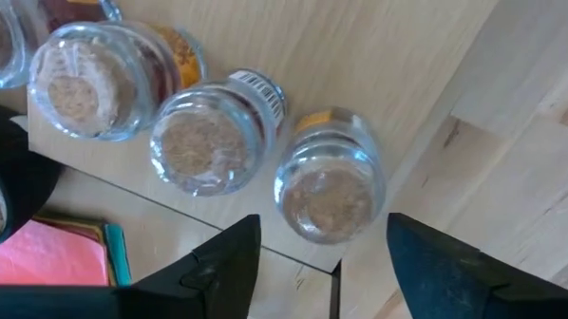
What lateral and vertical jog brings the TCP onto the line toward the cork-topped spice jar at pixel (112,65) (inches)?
left by 2.6, up by 2.1

